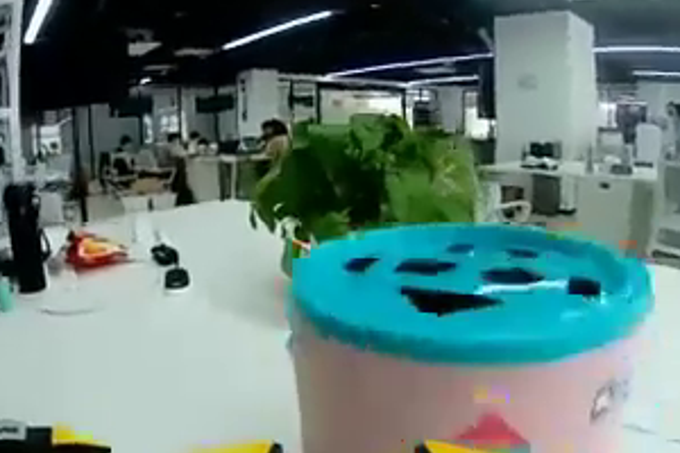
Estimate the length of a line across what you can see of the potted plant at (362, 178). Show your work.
Physical span ≈ 33.2 cm
Opposite edges: (252, 207), (467, 151)
Apparent span = √((467 - 252)² + (207 - 151)²) = 222 px
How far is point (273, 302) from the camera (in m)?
0.761
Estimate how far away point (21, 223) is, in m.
0.807
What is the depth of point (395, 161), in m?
0.655
